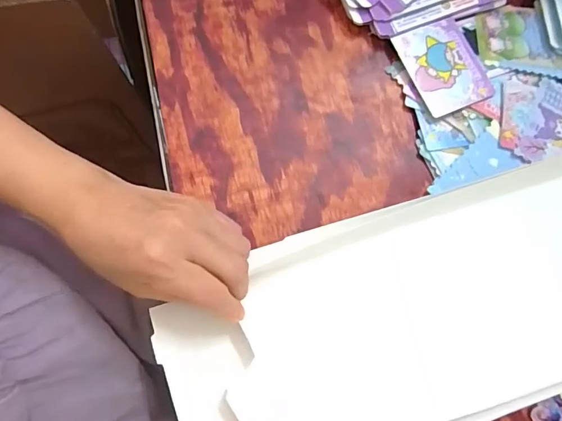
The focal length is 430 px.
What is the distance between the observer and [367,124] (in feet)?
1.214

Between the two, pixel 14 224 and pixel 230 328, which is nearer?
pixel 230 328

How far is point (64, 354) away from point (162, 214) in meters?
0.138

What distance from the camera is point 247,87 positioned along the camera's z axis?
37.0 cm

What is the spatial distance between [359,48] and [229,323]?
0.264 meters

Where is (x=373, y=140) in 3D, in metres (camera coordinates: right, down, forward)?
(0.080, -0.060, 0.368)

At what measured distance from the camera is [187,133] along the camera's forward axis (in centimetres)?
35.9

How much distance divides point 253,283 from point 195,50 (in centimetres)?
20.8

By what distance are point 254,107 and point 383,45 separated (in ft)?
0.430

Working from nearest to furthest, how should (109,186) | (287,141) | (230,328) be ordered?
1. (109,186)
2. (230,328)
3. (287,141)

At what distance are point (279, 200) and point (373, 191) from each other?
3.16 inches

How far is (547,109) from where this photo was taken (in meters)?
0.372

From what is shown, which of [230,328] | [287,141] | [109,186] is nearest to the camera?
[109,186]

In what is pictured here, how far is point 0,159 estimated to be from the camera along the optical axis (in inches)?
10.81

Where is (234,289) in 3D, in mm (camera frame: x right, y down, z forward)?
(-31, 52, 280)

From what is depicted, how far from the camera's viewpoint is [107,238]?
26.5 centimetres

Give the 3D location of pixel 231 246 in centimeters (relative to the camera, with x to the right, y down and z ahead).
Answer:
(-3.2, 2.4, 28.0)

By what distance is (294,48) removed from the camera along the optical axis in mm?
382

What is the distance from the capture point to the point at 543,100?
1.226 ft

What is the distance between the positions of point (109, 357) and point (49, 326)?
2.07 inches

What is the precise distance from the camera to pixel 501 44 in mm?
384

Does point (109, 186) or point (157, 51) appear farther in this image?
point (157, 51)

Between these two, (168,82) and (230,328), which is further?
(168,82)
